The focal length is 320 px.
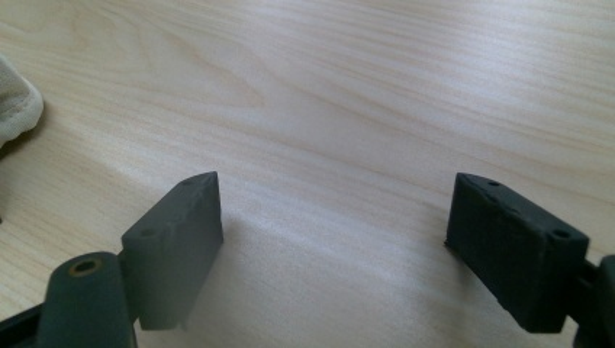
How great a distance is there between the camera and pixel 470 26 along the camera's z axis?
159 millimetres

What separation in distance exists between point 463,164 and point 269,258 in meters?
0.081

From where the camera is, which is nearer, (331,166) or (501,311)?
(501,311)

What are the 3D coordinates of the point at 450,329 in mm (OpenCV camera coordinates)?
(43, 46, 93)

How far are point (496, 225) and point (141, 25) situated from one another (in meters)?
0.179

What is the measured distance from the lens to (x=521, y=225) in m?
0.065

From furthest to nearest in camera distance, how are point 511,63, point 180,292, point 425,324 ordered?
point 511,63
point 425,324
point 180,292

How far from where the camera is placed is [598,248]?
105mm

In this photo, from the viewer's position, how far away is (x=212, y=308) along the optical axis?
96mm

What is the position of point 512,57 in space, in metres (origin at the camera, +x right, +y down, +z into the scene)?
(0.097, -0.055, 0.148)

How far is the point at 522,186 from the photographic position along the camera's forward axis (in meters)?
0.116

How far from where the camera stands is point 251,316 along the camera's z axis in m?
0.095

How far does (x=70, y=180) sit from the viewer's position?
11.7 cm

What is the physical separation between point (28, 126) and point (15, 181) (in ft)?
0.075

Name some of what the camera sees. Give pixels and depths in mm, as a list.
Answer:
- case (16, 102): 120 mm

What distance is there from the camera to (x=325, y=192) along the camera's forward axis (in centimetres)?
11.5

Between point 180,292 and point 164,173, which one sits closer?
point 180,292

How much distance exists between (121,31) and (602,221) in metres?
0.221
